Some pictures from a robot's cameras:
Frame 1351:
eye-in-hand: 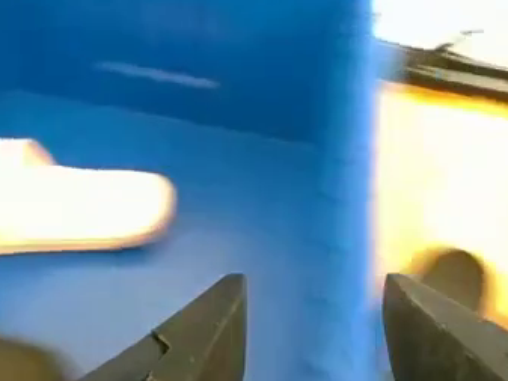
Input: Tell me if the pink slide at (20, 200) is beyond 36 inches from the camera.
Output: no
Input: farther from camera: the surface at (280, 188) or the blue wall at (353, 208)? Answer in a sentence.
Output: Of the pair the surface at (280, 188) and the blue wall at (353, 208), the one farther out is the surface at (280, 188).
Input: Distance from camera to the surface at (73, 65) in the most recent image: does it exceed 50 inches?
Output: no
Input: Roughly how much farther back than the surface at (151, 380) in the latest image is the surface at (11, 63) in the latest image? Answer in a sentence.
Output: Compared with the surface at (151, 380) in the latest image, the surface at (11, 63) in the latest image is farther from the lens by 20.1 inches.
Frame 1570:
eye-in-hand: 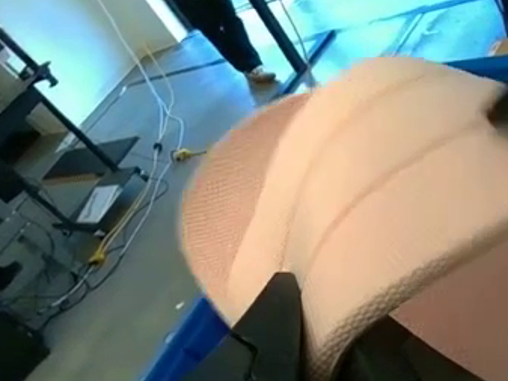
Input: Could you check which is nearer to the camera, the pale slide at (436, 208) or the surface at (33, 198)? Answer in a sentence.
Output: Between the surface at (33, 198) and the pale slide at (436, 208), the nearer to the camera turns out to be the pale slide at (436, 208).
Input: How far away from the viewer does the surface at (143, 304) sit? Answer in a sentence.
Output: Judging by eye, the surface at (143, 304) is 91.8 inches from the camera.
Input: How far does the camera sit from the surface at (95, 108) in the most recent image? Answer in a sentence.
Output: The z-distance from the camera to the surface at (95, 108) in the most recent image is 195.4 inches.
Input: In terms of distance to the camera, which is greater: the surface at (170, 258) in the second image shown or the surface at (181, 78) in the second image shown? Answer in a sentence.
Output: Of the surface at (170, 258) in the second image shown and the surface at (181, 78) in the second image shown, the camera is farther from the surface at (181, 78) in the second image shown.
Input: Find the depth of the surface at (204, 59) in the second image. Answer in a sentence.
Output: The depth at the surface at (204, 59) in the second image is 169.3 inches.
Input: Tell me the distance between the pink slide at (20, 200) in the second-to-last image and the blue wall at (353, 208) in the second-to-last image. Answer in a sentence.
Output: The actual distance between the pink slide at (20, 200) in the second-to-last image and the blue wall at (353, 208) in the second-to-last image is close to 12.5 inches.
